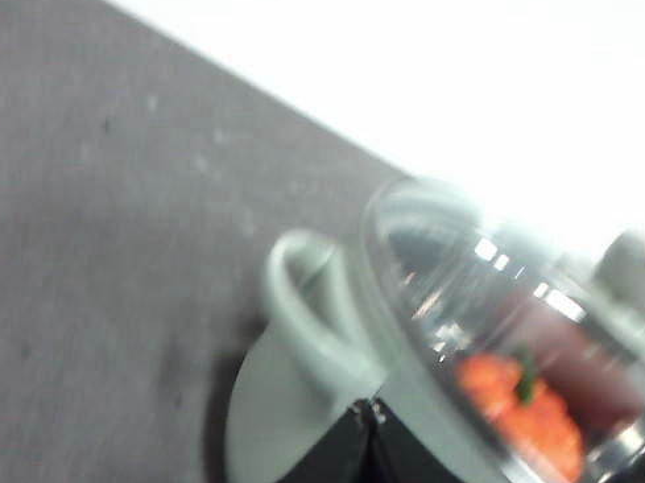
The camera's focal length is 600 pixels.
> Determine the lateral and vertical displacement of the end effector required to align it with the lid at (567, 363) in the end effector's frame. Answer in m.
Right 0.104m, then down 0.070m.
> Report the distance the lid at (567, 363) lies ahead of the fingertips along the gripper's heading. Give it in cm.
16.7cm.
